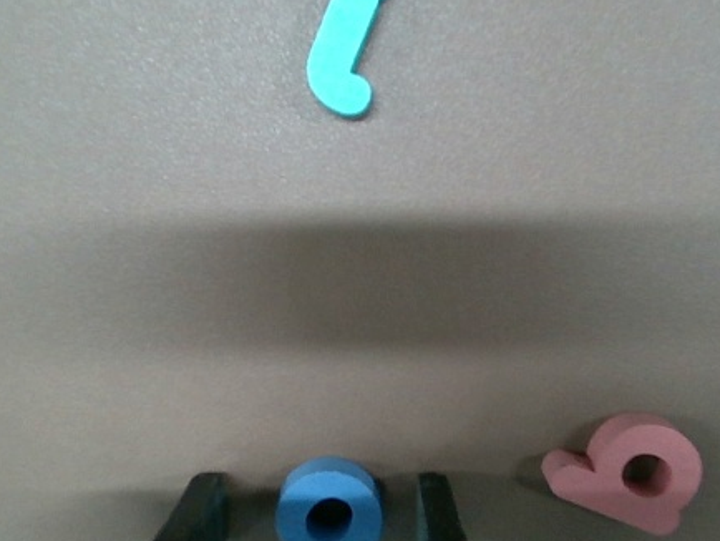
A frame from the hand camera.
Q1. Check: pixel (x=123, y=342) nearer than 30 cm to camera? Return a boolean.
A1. true

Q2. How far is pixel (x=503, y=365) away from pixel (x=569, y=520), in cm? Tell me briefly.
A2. The estimated distance from pixel (x=569, y=520) to pixel (x=503, y=365) is 4.4 cm.

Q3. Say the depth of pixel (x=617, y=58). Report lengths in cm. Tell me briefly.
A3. The camera's distance to pixel (x=617, y=58) comes out to 13.9 cm.

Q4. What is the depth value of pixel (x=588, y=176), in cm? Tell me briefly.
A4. In camera coordinates, pixel (x=588, y=176) has a depth of 14.4 cm.

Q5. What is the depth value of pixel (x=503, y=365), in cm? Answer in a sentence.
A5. The estimated depth of pixel (x=503, y=365) from the camera is 15.1 cm.

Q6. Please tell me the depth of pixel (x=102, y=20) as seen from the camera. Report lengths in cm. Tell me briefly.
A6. In camera coordinates, pixel (x=102, y=20) has a depth of 13.8 cm.

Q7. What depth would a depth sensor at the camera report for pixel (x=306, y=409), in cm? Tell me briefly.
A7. The camera depth at pixel (x=306, y=409) is 15.3 cm.

